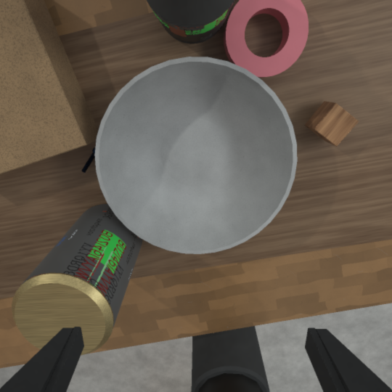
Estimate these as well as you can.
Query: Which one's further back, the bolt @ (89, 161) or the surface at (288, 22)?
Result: My answer is the bolt @ (89, 161).
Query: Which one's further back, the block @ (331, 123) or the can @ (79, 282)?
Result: My answer is the block.
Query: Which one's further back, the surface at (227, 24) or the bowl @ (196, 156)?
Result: My answer is the bowl @ (196, 156).
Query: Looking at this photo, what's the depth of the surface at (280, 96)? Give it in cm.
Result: Around 26.1 cm.
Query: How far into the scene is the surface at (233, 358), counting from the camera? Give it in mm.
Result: About 352 mm from the camera.
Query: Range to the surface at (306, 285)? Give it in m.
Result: 0.328 m or so.
